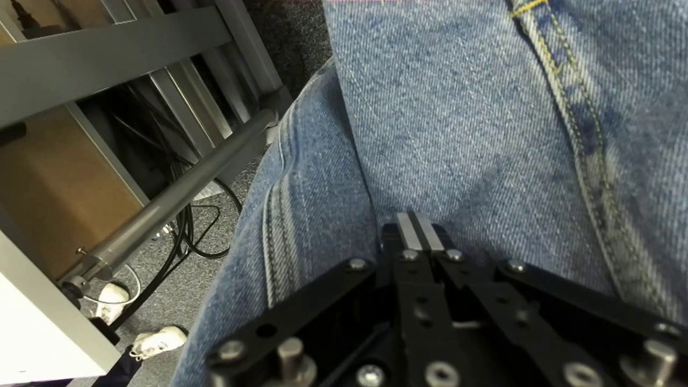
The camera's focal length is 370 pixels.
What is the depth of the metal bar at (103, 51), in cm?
51.2
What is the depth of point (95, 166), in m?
0.622
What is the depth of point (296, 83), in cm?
96.0
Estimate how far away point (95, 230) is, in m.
0.596
